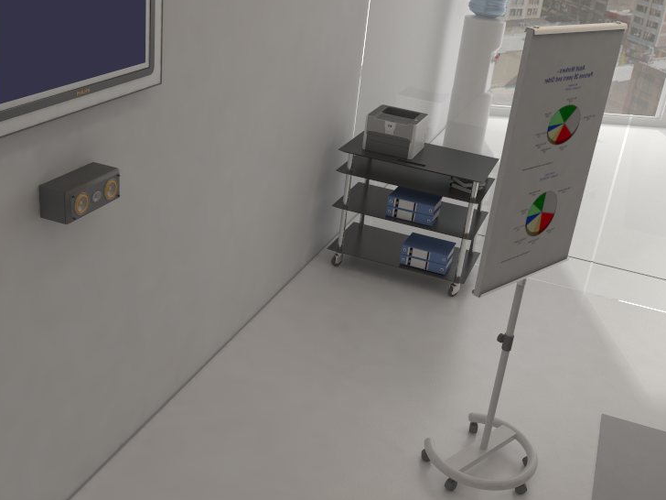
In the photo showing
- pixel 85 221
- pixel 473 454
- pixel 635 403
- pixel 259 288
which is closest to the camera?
pixel 85 221

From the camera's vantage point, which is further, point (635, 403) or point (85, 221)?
point (635, 403)

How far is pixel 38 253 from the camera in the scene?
2860 millimetres

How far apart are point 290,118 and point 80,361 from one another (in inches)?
80.6

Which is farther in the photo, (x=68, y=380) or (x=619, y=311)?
(x=619, y=311)

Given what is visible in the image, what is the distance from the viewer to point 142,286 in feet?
11.8

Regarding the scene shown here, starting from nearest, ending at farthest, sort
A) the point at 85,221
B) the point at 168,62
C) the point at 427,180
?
the point at 85,221
the point at 168,62
the point at 427,180

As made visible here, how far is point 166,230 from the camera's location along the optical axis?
3.67 meters

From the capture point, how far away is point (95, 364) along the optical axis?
3386 mm

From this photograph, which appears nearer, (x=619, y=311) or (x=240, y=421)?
(x=240, y=421)

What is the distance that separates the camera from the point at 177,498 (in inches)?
138

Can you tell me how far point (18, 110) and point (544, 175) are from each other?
1947 mm

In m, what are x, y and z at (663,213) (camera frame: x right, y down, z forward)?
(2.22, -0.24, 5.35)

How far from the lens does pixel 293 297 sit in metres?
5.24

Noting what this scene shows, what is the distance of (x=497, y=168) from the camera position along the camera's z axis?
565 cm

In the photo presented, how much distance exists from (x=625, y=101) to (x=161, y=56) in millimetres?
3256

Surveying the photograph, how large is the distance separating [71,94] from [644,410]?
343 cm

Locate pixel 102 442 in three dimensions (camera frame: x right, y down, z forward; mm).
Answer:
(-1008, 842, 3595)

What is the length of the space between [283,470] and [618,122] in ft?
10.4

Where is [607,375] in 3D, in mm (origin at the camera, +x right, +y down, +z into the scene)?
(1635, 748, 4753)

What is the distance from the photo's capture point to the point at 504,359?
11.9ft

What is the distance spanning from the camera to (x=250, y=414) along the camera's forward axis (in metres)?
4.08

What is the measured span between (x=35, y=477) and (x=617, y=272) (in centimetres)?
404
